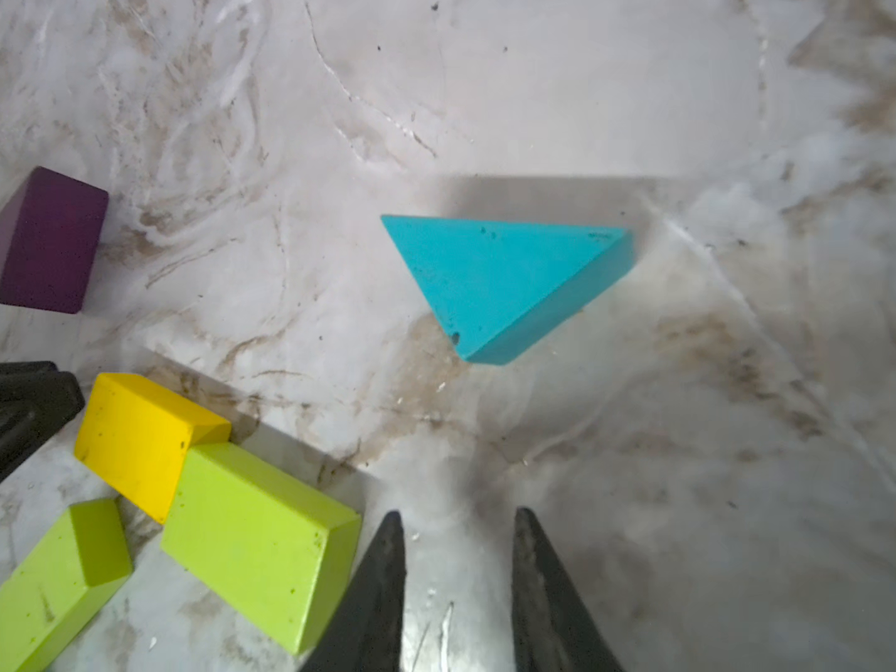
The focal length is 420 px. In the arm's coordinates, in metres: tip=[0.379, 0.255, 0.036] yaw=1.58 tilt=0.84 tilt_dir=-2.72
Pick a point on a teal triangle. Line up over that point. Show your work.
Teal triangle: at (499, 277)
Going straight down, the gripper lands at: (483, 521)
Error right in the picture ~ 0.016 m
Error up in the picture ~ 0.050 m
Picture right, in the arm's axes = (cos(yaw), sin(yaw)) = (cos(1.58), sin(1.58)) = (-0.009, 1.000)
Picture up, in the arm's axes = (-sin(yaw), cos(yaw)) = (-1.000, -0.009)
Move = error right * picture right + error up * picture up = 0.016 * (-0.009, 1.000) + 0.050 * (-1.000, -0.009) = (-0.050, 0.016) m
Goal = tip + move = (0.379, 0.255) + (-0.050, 0.016) = (0.329, 0.271) m
Distance to move = sqrt((-0.050)**2 + 0.016**2) = 0.052 m
Lined up to begin with (within 0.02 m)? 0.052 >= 0.02, so no
